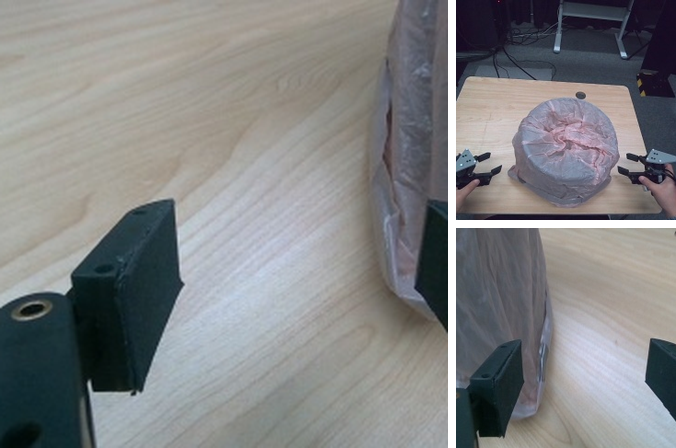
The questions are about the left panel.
<question>The surface at (309, 212) nearer to the lens than the surface at (120, 359)? Return a boolean.</question>
<answer>false</answer>
<question>How far does the camera sit from the surface at (387, 370) (cm)? Leave out the unit.</question>
<answer>14.1</answer>
<question>how much farther is the surface at (94, 224) compared to the surface at (271, 303)
Measure in cm. Leave out the unit.</question>
<answer>2.9</answer>
<question>I want to know how far the surface at (428, 413) is from the camera. Measure in cm. Leave out the unit.</question>
<answer>13.1</answer>
<question>What is the true 3D distance from the surface at (245, 62) to the surface at (309, 212) (cm)? Leave out the unit.</question>
<answer>15.4</answer>
<question>From the camera's point of view, is the surface at (245, 62) more than 17 cm away? Return a boolean.</question>
<answer>true</answer>
